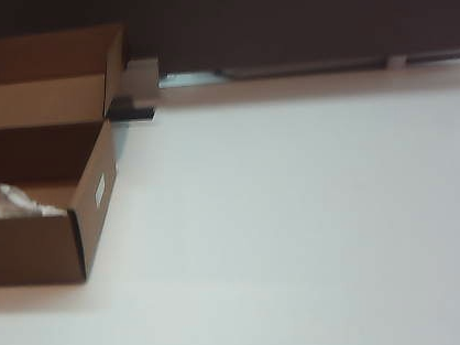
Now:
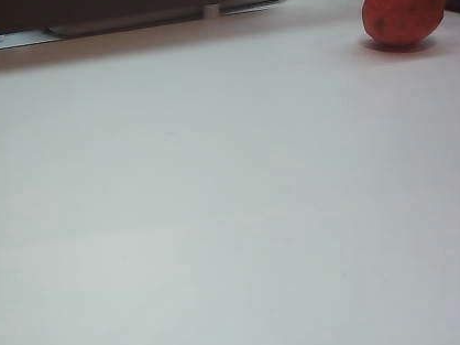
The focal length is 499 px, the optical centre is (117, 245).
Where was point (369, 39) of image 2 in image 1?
out of view
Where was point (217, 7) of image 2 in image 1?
[404, 58]
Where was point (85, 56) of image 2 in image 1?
[258, 99]
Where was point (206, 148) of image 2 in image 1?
[398, 206]
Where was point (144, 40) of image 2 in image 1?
[321, 86]
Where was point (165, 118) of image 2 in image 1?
[349, 169]
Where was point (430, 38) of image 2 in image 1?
out of view
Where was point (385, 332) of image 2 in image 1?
out of view
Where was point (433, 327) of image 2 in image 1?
out of view
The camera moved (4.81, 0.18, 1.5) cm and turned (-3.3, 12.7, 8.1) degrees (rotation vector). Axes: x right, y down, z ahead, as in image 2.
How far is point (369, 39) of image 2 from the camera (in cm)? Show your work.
In image 1: out of view, so can't triangulate
Estimated depth ≈ 57.5 cm
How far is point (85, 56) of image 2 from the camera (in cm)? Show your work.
In image 1: (258, 99)
Lens distortion: small
Without the rotation = (258, 99) rotated by (3.3, -12.7, -8.1) degrees = (122, 62)
Shift in x = 122 - 85 = 37 px
Pixels from centre = 122 - 117 = 5 px
Depth = (focal length * move right - pixels from centre * move ahead) / shift = (499 * 4.81 - 5 * 1.5) / 37 = (2400.19 - 7.5) / 37 = 2392.69 / 37 = 64.7 cm
